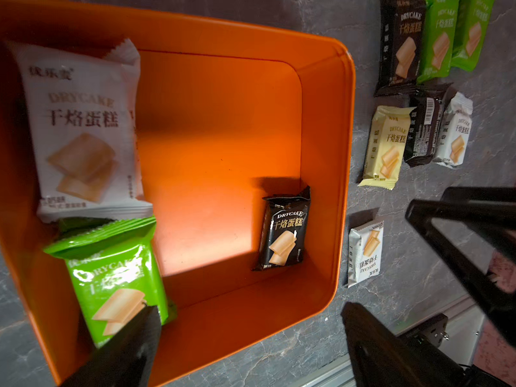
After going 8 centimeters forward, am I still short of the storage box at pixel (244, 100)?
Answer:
yes
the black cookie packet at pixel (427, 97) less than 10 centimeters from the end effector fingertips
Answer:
no
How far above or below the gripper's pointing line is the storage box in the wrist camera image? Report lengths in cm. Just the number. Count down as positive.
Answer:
-7.1
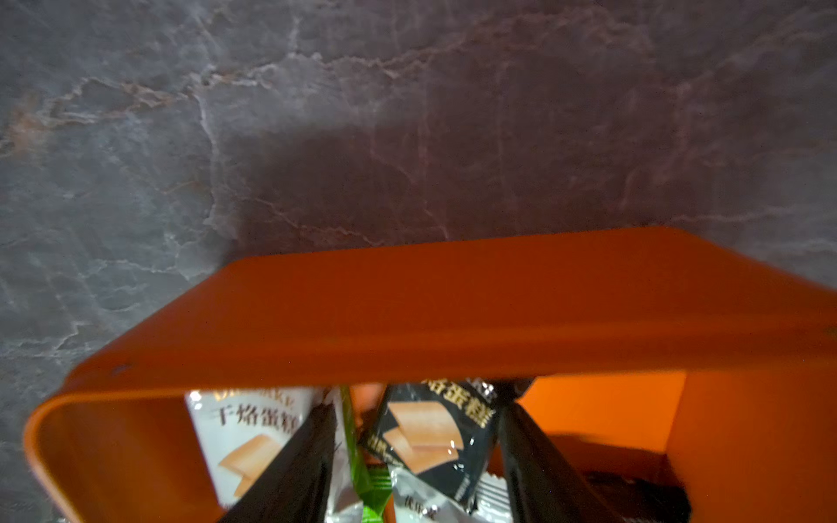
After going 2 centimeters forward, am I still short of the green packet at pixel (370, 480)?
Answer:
no
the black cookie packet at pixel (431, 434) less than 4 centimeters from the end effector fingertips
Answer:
yes
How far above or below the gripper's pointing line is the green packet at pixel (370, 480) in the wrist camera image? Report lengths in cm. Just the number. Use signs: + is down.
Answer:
4.7
